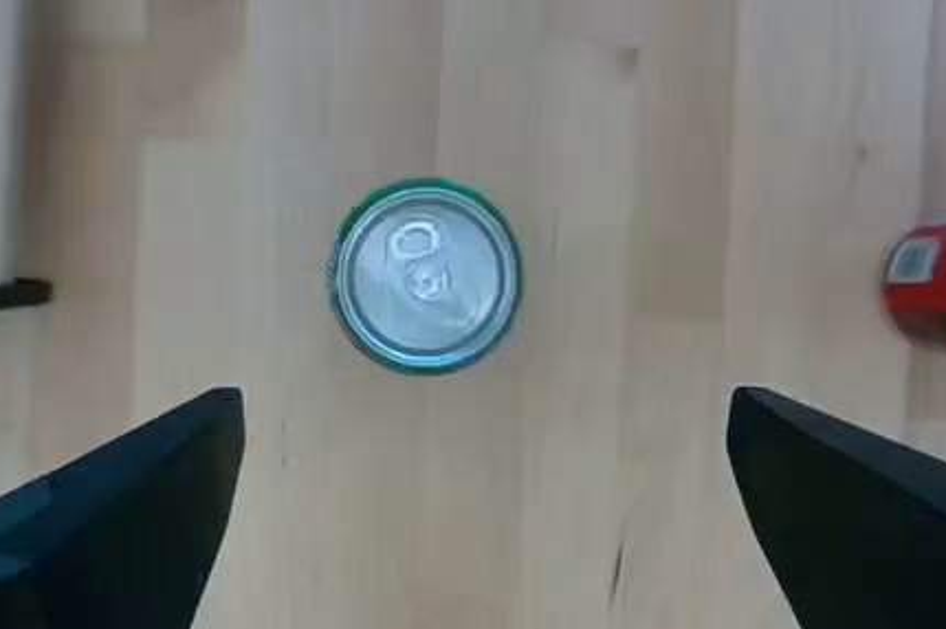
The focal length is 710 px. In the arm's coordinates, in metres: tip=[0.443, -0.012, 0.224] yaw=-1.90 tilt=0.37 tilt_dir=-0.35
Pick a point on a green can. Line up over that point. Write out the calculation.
Green can: pixel (427, 276)
Spot straight below the gripper: (443, 363)
Gap right in the picture ≈ -0.005 m
Gap up in the picture ≈ 0.027 m
Picture right, in the arm's axes = (cos(yaw), sin(yaw)) = (cos(-1.90), sin(-1.90)) = (-0.323, -0.946)
Picture up, in the arm's axes = (-sin(yaw), cos(yaw)) = (0.946, -0.323)
Move = gap right × picture right + gap up × picture up = -0.005 × (-0.323, -0.946) + 0.027 × (0.946, -0.323) = (0.027, -0.004) m
Target = tip + move = (0.443, -0.012) + (0.027, -0.004) = (0.470, -0.016) m
Length of the move = √(0.027² + (-0.004)²) = 0.027 m
Lined up before moving (within 0.02 m)? 0.027 ≥ 0.02, so no
